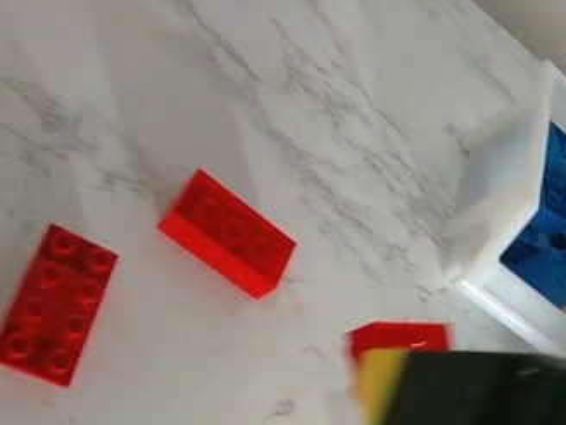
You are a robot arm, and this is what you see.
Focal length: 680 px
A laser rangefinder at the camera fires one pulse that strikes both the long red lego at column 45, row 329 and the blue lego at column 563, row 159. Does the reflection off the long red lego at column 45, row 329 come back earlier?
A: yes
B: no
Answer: A: yes
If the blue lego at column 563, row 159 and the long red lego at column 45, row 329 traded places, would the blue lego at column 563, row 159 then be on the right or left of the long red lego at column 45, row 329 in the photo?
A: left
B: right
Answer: A: left
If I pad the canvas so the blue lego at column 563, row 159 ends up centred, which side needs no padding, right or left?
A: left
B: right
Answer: A: left
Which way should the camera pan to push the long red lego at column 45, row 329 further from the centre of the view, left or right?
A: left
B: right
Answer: B: right
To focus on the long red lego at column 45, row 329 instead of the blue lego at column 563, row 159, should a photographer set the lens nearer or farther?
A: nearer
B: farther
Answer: A: nearer
